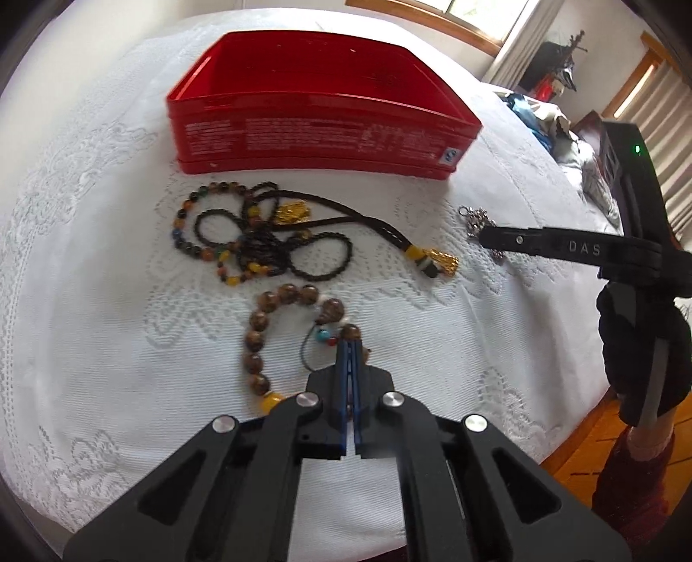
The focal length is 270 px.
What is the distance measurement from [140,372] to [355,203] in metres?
0.181

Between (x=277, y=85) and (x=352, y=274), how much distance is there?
0.268 metres

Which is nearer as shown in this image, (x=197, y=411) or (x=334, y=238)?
(x=197, y=411)

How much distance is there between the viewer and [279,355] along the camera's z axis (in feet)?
0.441

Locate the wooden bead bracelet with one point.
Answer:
[276, 328]

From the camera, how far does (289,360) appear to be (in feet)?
0.442

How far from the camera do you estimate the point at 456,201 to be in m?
0.220

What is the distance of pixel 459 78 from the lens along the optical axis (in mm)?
449

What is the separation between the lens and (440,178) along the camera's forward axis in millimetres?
226

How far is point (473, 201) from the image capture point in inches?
8.91

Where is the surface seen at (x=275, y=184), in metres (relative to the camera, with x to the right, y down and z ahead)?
(-0.050, -0.071, 0.173)

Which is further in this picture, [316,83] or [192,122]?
[316,83]

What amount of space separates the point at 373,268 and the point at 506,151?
0.320 m

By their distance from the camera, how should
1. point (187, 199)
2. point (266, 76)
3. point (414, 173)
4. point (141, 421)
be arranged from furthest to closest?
point (266, 76) → point (414, 173) → point (187, 199) → point (141, 421)

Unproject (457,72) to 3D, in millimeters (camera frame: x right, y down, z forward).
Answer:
(290, -558, 487)

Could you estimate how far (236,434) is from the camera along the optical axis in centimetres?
6.1

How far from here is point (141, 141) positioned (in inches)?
6.93

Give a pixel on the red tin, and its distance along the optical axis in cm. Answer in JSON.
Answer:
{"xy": [320, 134], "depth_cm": 16.7}

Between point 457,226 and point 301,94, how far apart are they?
0.515ft
